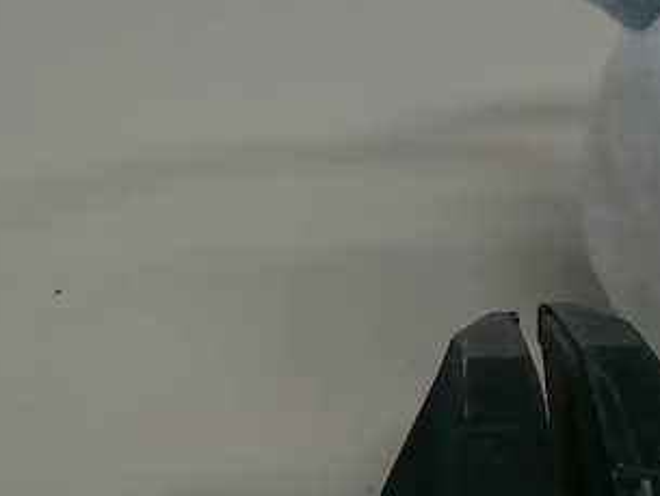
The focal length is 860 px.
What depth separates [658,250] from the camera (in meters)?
0.129

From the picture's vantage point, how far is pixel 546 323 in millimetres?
93

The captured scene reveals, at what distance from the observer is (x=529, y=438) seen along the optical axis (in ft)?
0.236

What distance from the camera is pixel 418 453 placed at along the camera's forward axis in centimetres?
7.5

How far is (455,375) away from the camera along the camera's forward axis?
8.2 centimetres
